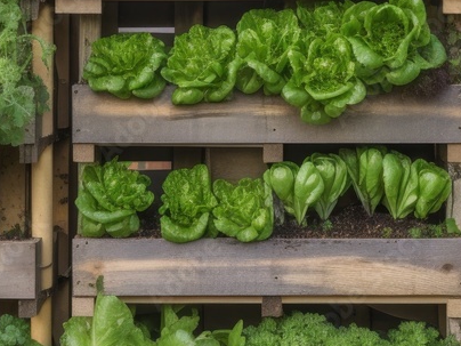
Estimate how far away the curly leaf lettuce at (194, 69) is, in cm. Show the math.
Edge pixels: (198, 24), (198, 103)
Actual size ≈ 30.2 cm
Size in the image = 103 - 24 = 79 px
Focal length ≈ 1040 px
Depth = focal length × actual size / size in the image = 1040 × 30.2 / 79 = 397.6 cm
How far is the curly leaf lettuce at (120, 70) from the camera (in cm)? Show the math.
Edge pixels: (84, 66), (162, 66)
Actual size ≈ 30.4 cm
Size in the image = 162 - 84 = 78 px
Depth = focal length × actual size / size in the image = 1040 × 30.4 / 78 = 405.3 cm
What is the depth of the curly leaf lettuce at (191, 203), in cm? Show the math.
Edge pixels: (187, 168), (187, 242)
Actual size ≈ 28.8 cm
Size in the image = 242 - 168 = 74 px
Depth = focal length × actual size / size in the image = 1040 × 28.8 / 74 = 404.8 cm
